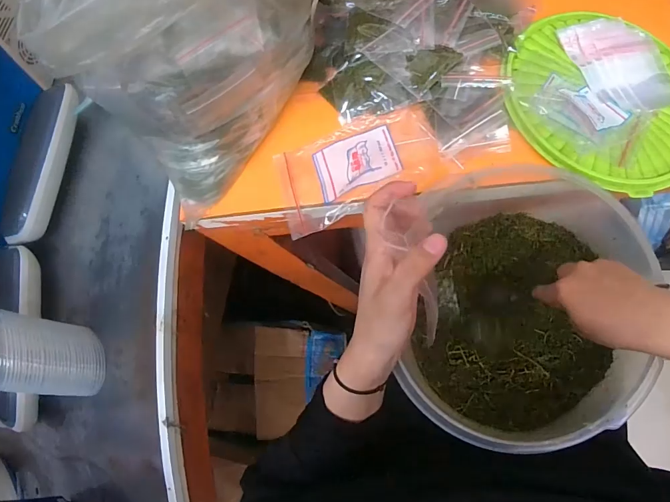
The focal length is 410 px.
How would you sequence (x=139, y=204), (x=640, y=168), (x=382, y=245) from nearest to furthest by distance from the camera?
(x=382, y=245) < (x=640, y=168) < (x=139, y=204)

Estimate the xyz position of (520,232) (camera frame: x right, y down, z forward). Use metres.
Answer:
(0.197, -0.017, 0.408)

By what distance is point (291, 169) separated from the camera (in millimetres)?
424

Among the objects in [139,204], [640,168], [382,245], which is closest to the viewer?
[382,245]

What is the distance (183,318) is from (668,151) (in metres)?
0.579

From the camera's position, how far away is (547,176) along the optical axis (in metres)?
0.348

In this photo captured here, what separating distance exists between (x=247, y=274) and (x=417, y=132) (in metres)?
0.756

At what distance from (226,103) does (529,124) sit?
0.962 ft

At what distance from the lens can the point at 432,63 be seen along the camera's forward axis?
1.234ft

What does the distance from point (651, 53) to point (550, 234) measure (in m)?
0.262

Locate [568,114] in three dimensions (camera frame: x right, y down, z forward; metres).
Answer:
(0.234, -0.137, 0.351)

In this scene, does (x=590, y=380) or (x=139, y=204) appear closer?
(x=590, y=380)

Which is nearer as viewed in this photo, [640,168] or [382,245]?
[382,245]

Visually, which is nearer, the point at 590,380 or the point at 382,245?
the point at 382,245

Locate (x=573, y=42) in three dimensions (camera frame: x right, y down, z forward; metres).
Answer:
(0.265, -0.238, 0.367)

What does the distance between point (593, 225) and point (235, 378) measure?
92.4 centimetres

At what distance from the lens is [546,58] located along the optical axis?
1.236 ft

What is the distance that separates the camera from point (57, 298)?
20.10 inches

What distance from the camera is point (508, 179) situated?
13.98 inches

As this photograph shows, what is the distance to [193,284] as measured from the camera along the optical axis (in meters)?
0.496

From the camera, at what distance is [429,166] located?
37.8cm

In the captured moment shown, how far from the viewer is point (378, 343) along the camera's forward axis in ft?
0.863

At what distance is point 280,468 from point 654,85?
57.3cm
